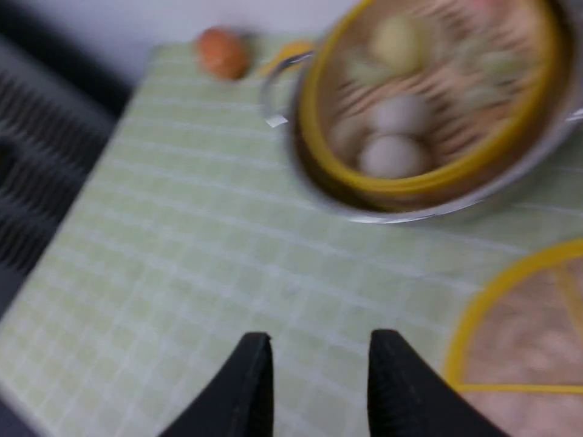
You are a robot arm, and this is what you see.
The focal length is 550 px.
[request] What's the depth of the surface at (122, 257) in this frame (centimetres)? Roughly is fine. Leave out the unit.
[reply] 77
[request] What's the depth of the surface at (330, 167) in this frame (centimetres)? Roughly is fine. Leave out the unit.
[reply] 49
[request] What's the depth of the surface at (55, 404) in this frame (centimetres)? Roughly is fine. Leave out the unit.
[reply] 70
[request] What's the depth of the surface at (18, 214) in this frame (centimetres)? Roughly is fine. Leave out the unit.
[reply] 112
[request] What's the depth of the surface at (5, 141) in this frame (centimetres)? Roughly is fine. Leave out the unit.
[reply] 108
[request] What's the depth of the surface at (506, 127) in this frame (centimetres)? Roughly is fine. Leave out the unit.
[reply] 39
